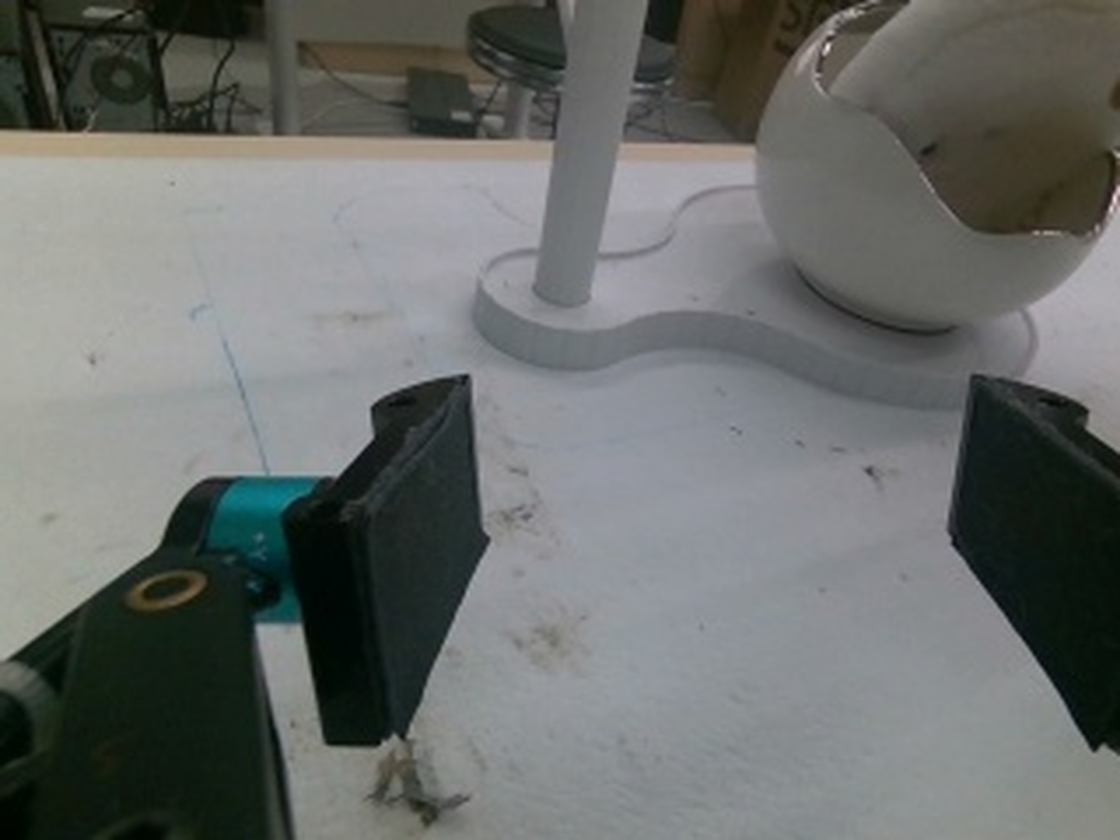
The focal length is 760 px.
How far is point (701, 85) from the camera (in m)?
2.897
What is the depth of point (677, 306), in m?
0.282
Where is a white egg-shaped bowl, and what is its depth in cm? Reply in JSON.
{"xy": [932, 194], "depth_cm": 24.7}
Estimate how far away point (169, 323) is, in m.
0.231
